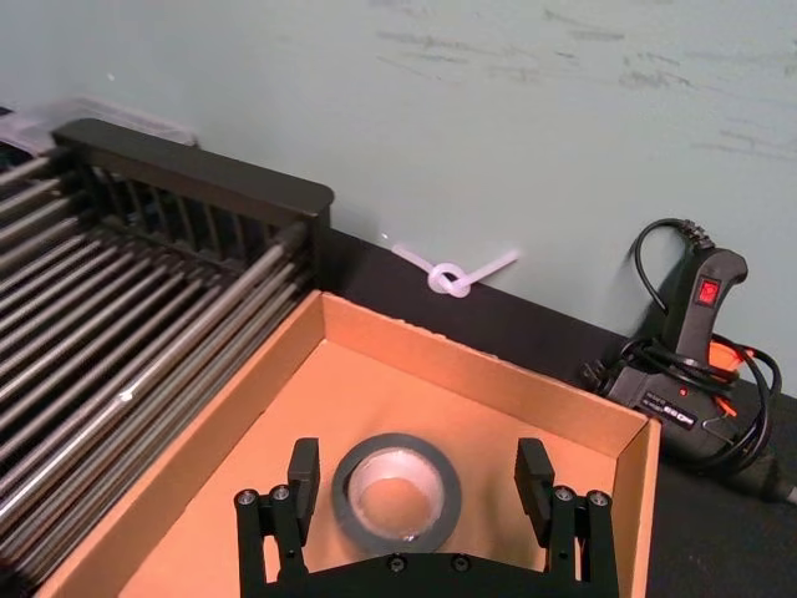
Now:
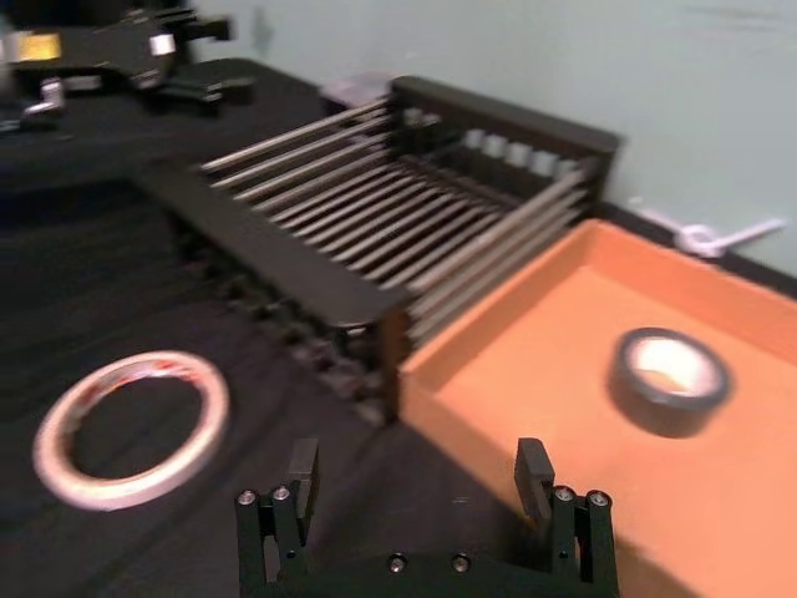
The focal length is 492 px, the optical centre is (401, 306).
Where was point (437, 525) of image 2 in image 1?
out of view
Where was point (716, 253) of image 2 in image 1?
[463, 292]
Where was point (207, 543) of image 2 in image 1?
out of view
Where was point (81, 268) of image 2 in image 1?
out of view
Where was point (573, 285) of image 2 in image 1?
[312, 368]
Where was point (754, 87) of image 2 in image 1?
[459, 123]
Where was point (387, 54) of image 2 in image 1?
[80, 75]
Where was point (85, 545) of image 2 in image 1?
out of view
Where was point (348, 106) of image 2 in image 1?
[30, 153]
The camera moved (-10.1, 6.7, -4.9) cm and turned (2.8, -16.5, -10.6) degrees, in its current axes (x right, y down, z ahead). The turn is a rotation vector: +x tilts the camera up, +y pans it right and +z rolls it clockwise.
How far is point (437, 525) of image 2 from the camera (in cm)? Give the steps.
Match in image 1: out of view, so can't triangulate
Estimated depth ~ 22.6 cm
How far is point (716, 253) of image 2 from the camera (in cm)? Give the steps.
Match in image 1: (463, 292)
Lens distortion: small
Without the rotation = (463, 292) rotated by (-2.8, 16.5, 10.6) degrees = (615, 342)
Disparity in x = 615 - 716 = -101 px
Pixels from centre = 615 - 401 = 214 px
Depth = (focal length * move right - pixels from centre * move ahead) / disparity = (492 * (-10.1) - 214 * (-4.9)) / (-101) = (-4969.2 - (-1048.6)) / (-101) = -3920.6 / (-101) = 38.8 cm
